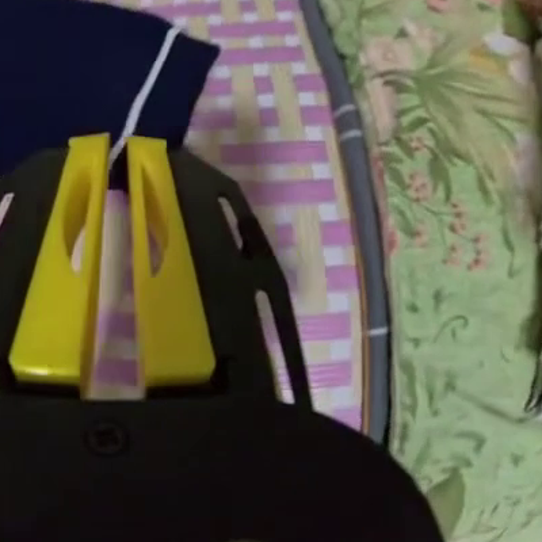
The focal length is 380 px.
viewer distance to the spot at <348, 362>: 291 millimeters
the spot at <194, 23> camera range: 304 millimeters
the spot at <224, 159> camera distance: 294 millimeters
the spot at <422, 373> depth estimate: 268 millimeters
the spot at <376, 71> camera distance: 289 millimeters
the spot at <324, 365> range from camera: 288 millimeters
